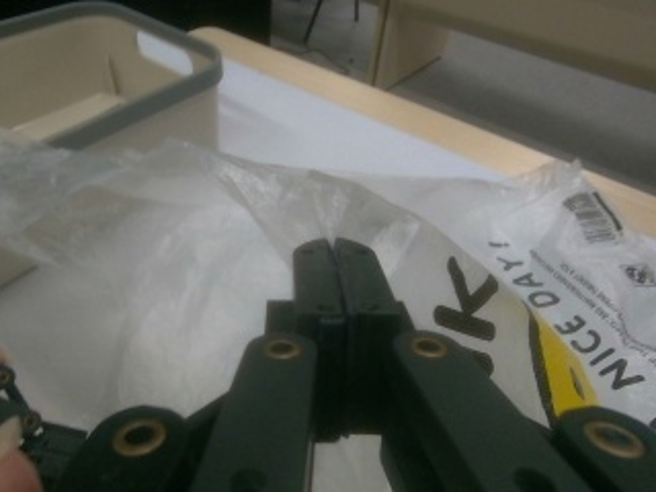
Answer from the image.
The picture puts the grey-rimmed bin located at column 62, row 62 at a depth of 0.40 metres.
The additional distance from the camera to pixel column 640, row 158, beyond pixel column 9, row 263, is 1.54 metres.
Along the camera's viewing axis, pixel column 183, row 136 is 0.33 metres out.
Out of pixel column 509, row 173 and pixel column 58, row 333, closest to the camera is pixel column 58, row 333.
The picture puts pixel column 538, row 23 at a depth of 1.46 metres.
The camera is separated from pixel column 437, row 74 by 2.14 metres.
